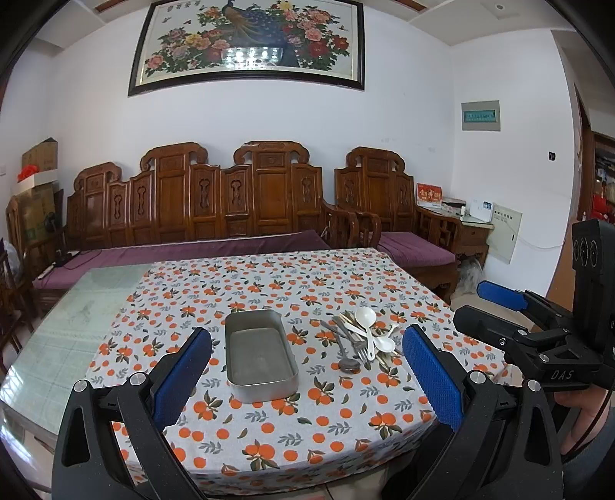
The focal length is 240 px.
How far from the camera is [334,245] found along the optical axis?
1.405m

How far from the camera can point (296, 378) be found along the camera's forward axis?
1.199 ft

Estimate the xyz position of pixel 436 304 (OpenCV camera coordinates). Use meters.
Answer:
(0.403, 0.134, 0.649)

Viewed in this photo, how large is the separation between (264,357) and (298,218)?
1254 millimetres

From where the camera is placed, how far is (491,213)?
4.863ft

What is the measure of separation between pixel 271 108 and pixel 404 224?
53.10 inches

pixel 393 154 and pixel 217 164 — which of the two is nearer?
pixel 217 164

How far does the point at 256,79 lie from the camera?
4.185 ft

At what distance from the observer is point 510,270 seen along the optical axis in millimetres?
1377

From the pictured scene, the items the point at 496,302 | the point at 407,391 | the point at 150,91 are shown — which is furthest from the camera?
the point at 150,91

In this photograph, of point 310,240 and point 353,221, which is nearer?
point 353,221

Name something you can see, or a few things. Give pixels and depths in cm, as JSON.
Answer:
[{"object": "rectangular metal tray", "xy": [261, 355], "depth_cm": 46.0}, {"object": "metal spoon", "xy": [348, 364], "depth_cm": 43.0}, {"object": "orange-patterned tablecloth", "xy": [268, 423], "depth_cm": 31.6}, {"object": "metal fork", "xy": [359, 348], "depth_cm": 48.0}]

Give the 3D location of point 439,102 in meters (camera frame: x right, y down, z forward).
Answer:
(1.246, -1.503, 1.596)

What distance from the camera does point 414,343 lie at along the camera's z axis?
0.329 ft

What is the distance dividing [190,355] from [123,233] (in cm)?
177.9

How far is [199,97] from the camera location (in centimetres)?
123.3

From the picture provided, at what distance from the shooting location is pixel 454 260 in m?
1.316

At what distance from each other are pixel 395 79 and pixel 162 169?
1969mm
